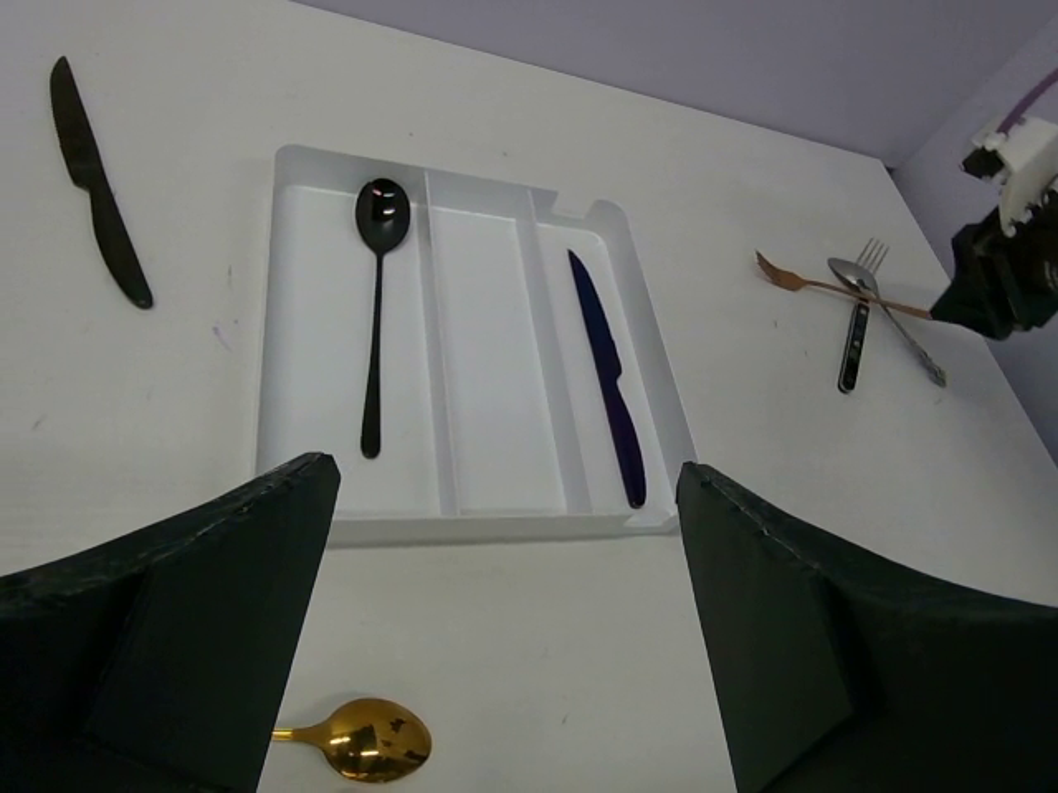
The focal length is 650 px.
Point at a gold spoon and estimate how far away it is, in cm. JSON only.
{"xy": [372, 739], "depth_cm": 29.8}
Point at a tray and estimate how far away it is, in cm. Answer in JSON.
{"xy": [498, 446], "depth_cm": 40.4}
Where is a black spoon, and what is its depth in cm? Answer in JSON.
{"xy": [384, 210], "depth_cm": 43.7}
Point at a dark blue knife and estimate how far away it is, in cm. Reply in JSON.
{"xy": [604, 351], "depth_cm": 47.4}
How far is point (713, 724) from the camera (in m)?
0.366
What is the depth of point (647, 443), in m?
0.450
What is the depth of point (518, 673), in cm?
34.3
